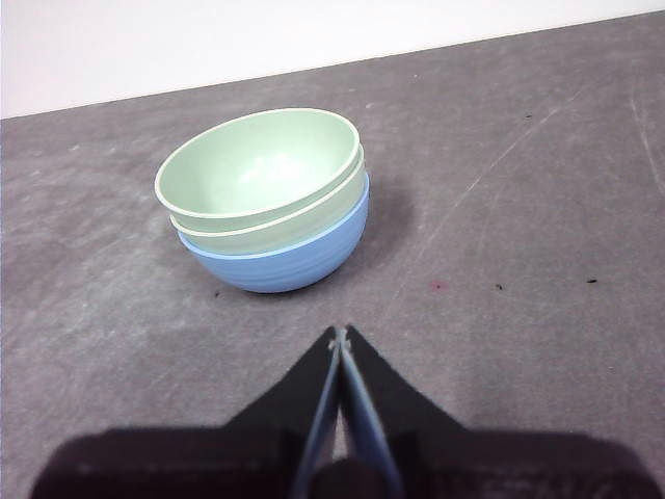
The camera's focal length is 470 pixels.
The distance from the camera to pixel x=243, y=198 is 37.2 cm.
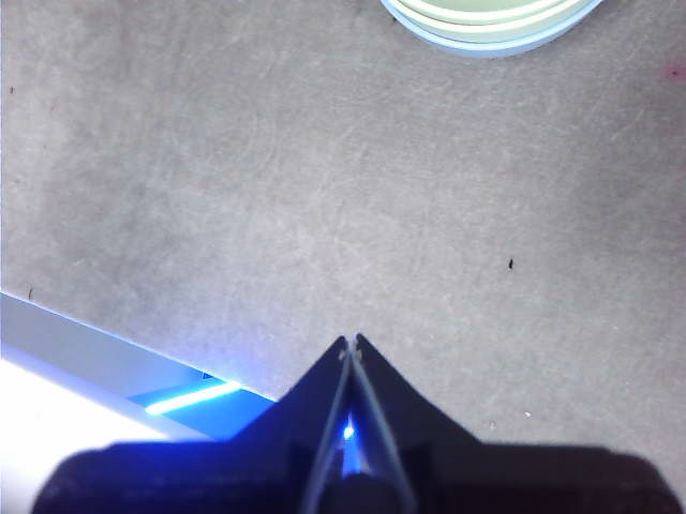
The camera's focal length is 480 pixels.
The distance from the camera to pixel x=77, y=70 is 36.0 cm.
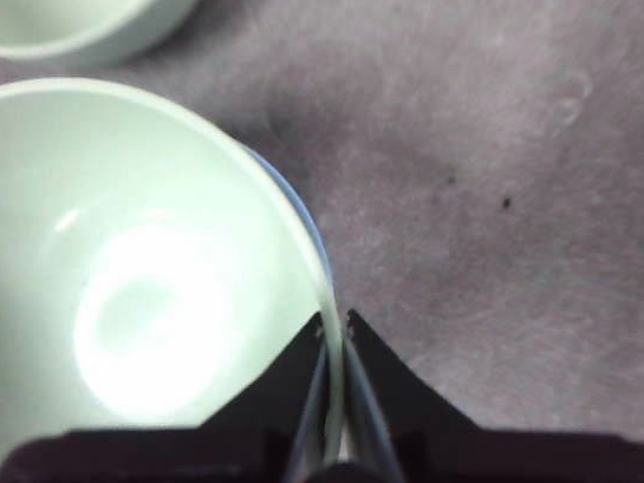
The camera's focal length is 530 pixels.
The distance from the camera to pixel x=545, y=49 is 21.7 cm.
